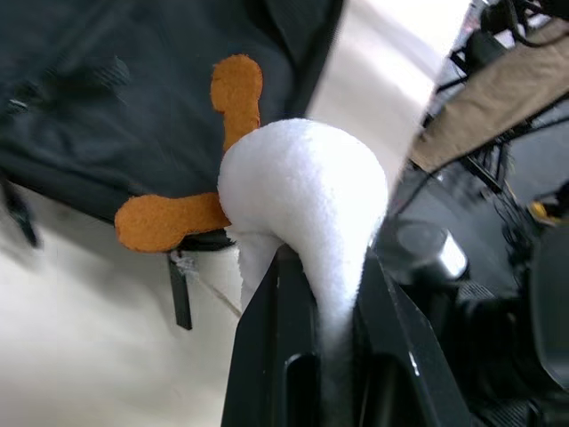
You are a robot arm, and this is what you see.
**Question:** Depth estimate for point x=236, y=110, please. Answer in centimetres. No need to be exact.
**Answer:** Around 12 cm

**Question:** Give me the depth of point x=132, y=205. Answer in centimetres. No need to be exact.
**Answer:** Around 9 cm

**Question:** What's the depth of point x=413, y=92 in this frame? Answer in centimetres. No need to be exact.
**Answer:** Around 32 cm

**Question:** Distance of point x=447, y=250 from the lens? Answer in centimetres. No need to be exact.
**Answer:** Around 41 cm

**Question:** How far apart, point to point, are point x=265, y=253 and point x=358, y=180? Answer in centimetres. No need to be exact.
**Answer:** Around 3 cm

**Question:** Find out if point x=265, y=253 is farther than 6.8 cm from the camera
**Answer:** Yes

